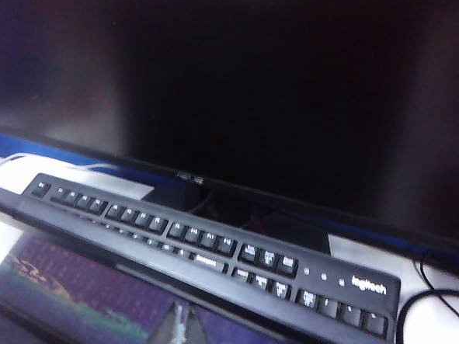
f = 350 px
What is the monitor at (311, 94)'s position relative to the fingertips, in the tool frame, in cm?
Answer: Travel 6.9 centimeters to the right, 0.2 centimeters up and 16.2 centimeters forward.
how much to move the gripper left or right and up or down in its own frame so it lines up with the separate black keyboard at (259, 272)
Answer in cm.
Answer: To center the separate black keyboard at (259, 272) on the tool axis, the gripper moves 4.9 centimeters to the right and 18.4 centimeters down.
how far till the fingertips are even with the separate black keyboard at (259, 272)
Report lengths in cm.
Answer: The separate black keyboard at (259, 272): 17.9 centimeters.
